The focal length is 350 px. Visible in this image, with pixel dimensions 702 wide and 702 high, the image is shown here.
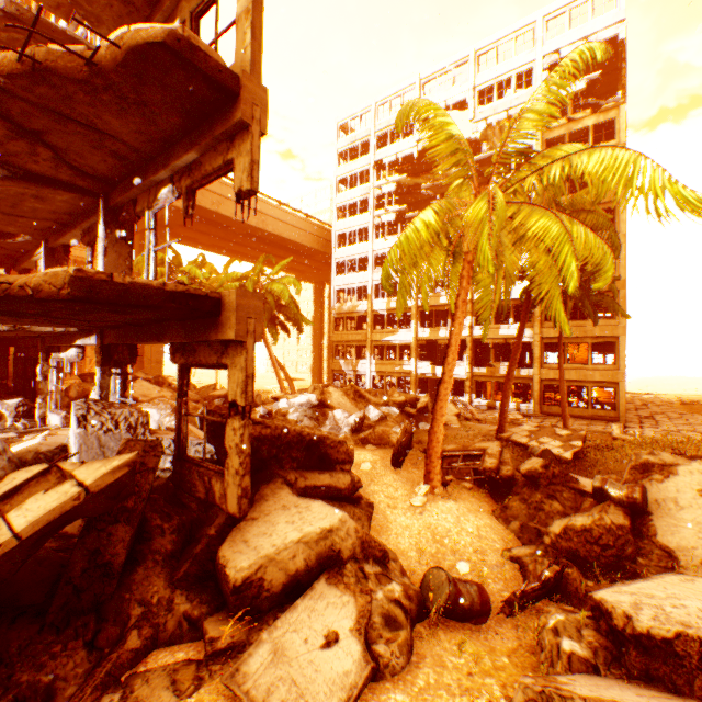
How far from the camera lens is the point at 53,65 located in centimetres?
446

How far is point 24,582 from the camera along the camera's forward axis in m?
4.27

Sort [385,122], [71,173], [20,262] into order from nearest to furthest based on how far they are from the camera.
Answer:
1. [71,173]
2. [20,262]
3. [385,122]

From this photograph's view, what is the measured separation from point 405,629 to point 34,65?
823 centimetres

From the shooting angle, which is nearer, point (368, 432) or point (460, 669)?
point (460, 669)

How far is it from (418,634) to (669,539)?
5.10m

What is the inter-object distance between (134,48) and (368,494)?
884 centimetres

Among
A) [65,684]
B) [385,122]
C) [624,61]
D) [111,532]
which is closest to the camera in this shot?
[65,684]

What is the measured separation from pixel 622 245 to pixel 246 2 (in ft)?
86.7

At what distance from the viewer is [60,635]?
3.72 m

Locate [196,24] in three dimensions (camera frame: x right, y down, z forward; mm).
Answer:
(-2633, -5574, 5996)

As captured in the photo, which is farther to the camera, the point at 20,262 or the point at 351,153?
the point at 351,153

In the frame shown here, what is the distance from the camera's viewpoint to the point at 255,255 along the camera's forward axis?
4325 centimetres

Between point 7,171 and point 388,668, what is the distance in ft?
33.0

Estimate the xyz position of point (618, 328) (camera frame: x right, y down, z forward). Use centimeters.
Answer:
(1747, -147, 2295)

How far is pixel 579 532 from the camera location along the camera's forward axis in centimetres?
629

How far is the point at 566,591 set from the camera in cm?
561

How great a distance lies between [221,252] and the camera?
42625 millimetres

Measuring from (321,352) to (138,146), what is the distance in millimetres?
45246

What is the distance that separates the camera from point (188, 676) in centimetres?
341

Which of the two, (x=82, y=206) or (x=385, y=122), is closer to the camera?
(x=82, y=206)

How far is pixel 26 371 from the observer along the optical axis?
12.8 meters

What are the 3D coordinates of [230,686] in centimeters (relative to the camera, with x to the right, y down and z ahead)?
(-103, 287, 300)
